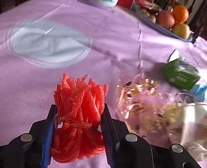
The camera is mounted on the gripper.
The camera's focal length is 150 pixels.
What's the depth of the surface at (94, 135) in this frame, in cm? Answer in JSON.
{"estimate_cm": 10.4}
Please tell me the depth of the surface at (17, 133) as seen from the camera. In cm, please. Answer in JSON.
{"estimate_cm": 12.8}
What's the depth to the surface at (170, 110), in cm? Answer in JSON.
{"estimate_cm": 19.8}
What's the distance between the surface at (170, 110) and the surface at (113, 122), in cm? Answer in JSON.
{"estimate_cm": 13.3}
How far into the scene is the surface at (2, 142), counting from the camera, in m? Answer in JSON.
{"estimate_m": 0.114}
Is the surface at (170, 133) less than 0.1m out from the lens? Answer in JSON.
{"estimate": false}
